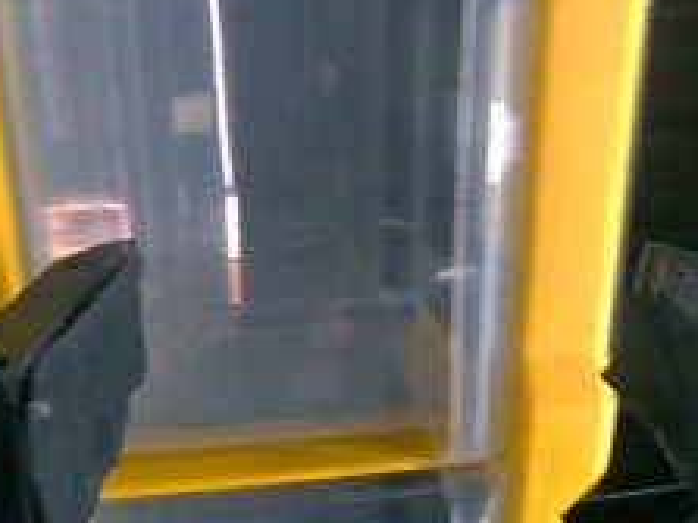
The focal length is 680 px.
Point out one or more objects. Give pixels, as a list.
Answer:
- clear drawer [280, 186]

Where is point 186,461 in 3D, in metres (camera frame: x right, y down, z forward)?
(-0.030, 0.037, 0.125)

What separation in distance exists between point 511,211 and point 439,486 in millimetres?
54

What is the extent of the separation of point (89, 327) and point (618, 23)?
0.09 metres

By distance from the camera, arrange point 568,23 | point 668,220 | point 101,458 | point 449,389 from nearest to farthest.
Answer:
point 101,458
point 568,23
point 449,389
point 668,220

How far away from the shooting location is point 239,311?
0.406 feet

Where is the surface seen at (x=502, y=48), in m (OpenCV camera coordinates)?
(0.024, -0.033, 0.107)

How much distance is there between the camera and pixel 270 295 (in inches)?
4.89

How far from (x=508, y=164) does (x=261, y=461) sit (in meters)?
0.07

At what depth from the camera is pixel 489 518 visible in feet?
0.42

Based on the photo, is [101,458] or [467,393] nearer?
[101,458]

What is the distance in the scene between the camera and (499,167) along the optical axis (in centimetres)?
11.2

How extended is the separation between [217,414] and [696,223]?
255.1 cm

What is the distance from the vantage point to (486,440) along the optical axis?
0.12 metres

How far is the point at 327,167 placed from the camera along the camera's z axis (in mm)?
120

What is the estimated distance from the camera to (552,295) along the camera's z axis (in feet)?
0.38

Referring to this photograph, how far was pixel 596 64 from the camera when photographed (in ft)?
0.35

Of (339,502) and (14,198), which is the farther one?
(339,502)
